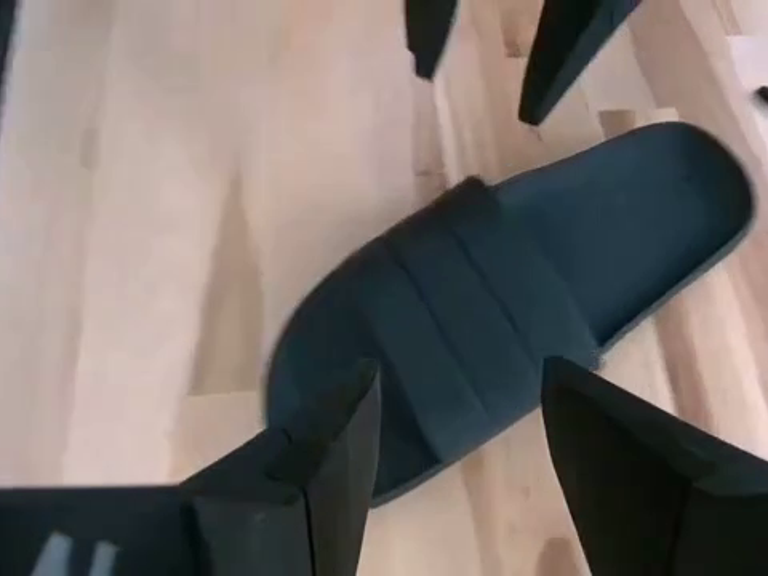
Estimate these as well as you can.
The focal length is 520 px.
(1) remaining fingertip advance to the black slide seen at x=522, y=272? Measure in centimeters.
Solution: I'd say 7.9 cm.
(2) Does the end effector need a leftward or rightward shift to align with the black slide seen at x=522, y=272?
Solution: The black slide seen at x=522, y=272? right.
